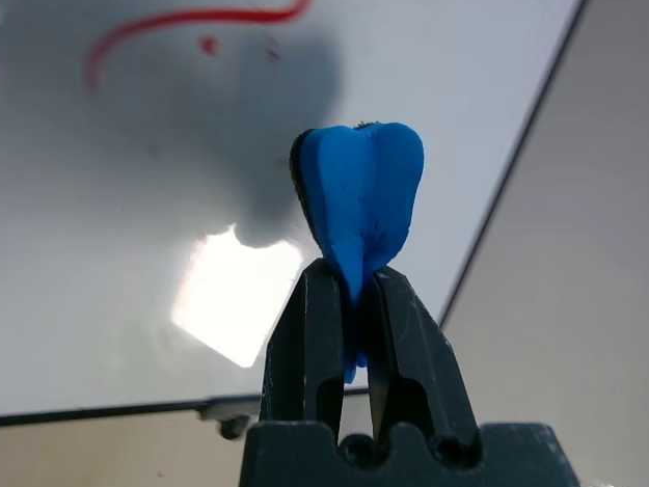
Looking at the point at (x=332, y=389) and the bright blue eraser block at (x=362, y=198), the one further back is the bright blue eraser block at (x=362, y=198).
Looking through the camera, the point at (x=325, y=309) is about 99 mm away.
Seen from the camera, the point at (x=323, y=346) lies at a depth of 89 mm.
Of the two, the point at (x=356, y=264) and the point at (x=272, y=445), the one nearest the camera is the point at (x=272, y=445).
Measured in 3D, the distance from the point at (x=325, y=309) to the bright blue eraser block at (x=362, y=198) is 32 mm.
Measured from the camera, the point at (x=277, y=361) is 85 mm away.
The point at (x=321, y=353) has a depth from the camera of 87 mm.
